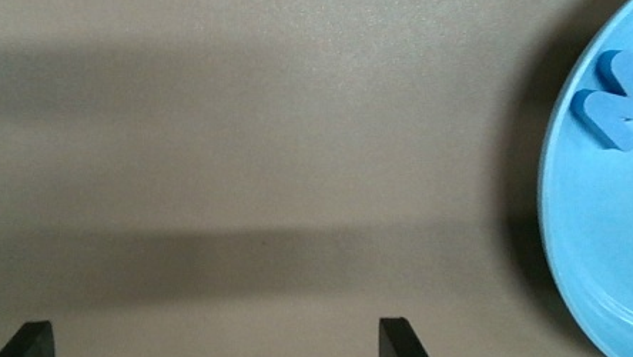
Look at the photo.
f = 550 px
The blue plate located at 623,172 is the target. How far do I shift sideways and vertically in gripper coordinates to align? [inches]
Right by 6.8 in, up by 1.2 in

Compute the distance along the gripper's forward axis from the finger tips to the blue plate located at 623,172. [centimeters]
About 7.6 cm

